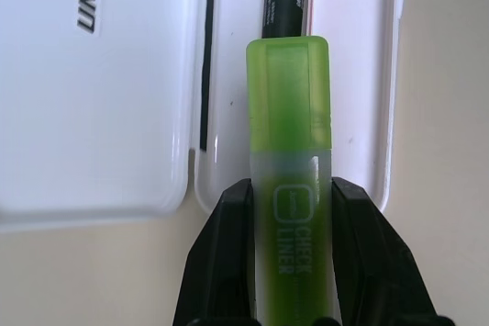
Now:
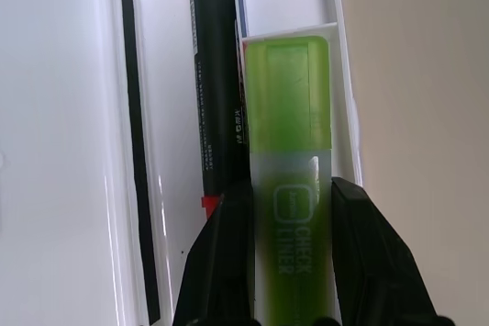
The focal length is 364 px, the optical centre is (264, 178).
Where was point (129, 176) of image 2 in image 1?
[199, 28]
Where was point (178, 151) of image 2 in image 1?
[242, 15]
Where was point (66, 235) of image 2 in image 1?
[145, 57]
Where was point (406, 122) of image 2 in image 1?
[445, 12]
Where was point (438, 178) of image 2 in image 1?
[464, 63]
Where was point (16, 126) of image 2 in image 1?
out of view
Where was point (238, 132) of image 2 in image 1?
out of view
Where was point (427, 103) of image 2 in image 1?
out of view
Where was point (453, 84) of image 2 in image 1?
out of view
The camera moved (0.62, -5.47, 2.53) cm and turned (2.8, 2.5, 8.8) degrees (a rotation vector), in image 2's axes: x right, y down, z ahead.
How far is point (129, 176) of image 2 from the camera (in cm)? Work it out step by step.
Match in image 1: (199, 28)
Lens distortion: small
With the camera's turn undone = (199, 28) rotated by (-2.8, -2.5, -8.8) degrees = (163, 60)
Disparity in y = 60 - 176 = -116 px
Pixels from centre = 60 - 178 = -118 px
Depth = (focal length * move down - pixels from centre * move ahead) / disparity = (364 * (-5.47) - (-118) * 2.53) / (-116) = (-1991.08 - (-298.54)) / (-116) = -1692.54 / (-116) = 14.6 cm
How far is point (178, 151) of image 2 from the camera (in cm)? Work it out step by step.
Match in image 1: (242, 15)
Lens distortion: small
With the camera's turn undone = (242, 15) rotated by (-2.8, -2.5, -8.8) degrees = (204, 41)
Disparity in y = 41 - 151 = -110 px
Pixels from centre = 41 - 178 = -137 px
Depth = (focal length * move down - pixels from centre * move ahead) / disparity = (364 * (-5.47) - (-137) * 2.53) / (-110) = (-1991.08 - (-346.61)) / (-110) = -1644.47 / (-110) = 14.9 cm
